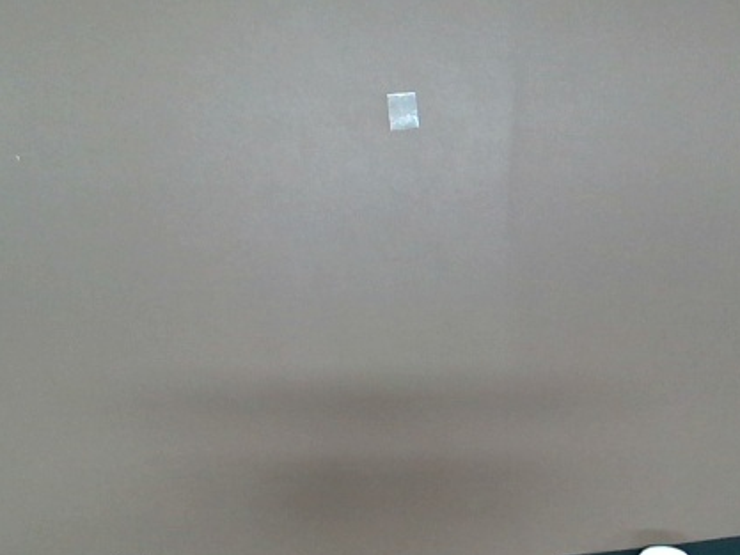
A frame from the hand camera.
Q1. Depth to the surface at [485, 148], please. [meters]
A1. 0.585

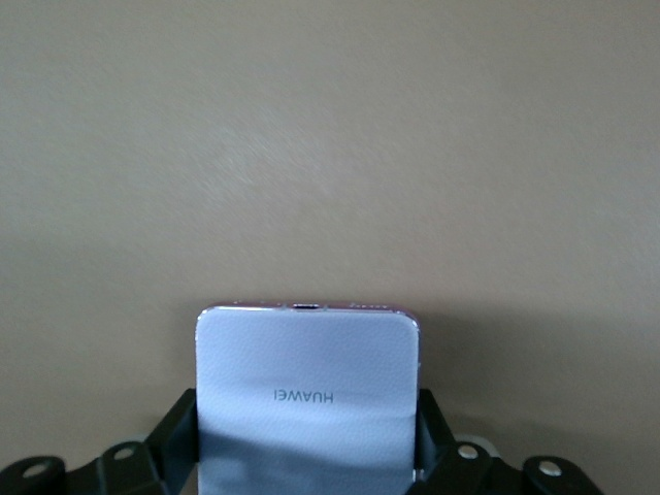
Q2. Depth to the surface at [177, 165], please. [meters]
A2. 0.156

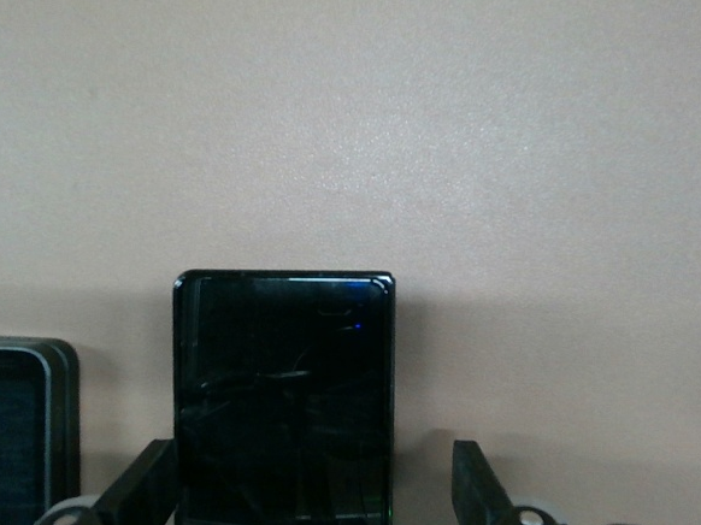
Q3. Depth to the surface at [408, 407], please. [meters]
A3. 0.157

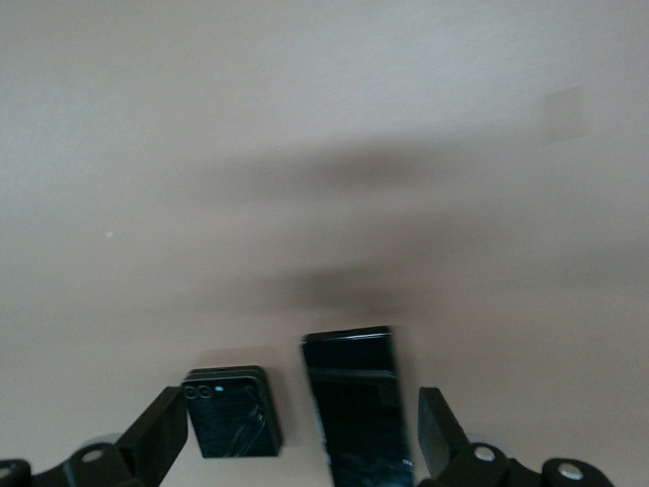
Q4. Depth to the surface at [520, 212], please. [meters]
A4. 0.256

